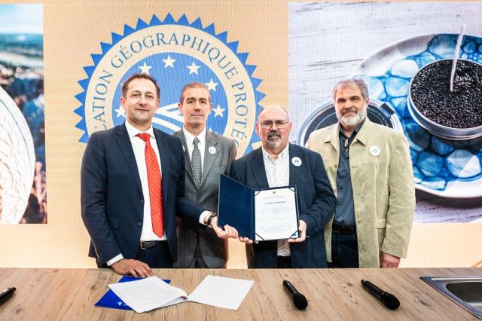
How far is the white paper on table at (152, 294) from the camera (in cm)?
146.9
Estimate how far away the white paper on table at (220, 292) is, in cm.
150.9
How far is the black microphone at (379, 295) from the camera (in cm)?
141.8
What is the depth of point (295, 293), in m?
1.37
